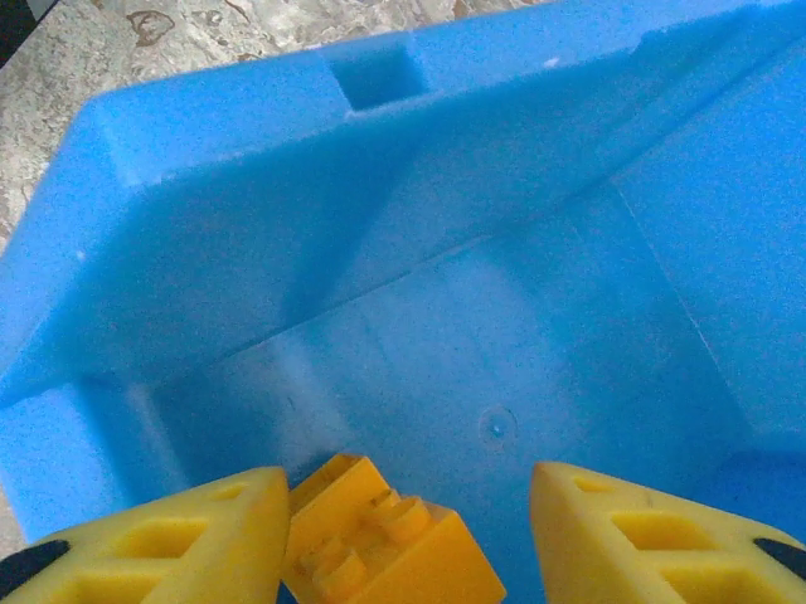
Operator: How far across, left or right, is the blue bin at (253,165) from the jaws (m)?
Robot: left 0.018 m
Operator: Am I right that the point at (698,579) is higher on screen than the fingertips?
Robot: no
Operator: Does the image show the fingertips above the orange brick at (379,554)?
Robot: yes
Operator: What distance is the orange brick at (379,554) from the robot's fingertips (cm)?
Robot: 1.6 cm
